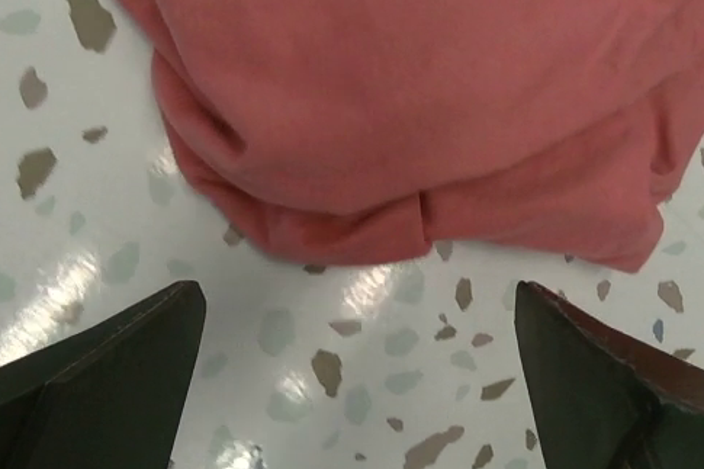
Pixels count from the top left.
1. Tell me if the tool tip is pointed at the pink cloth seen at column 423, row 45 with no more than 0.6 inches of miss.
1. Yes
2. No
2.
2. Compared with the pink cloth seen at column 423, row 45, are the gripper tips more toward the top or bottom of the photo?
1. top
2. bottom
2.
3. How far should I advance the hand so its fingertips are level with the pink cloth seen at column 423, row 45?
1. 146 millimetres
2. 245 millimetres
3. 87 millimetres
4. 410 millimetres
3.
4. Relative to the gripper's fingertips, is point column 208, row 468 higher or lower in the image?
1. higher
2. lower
2.
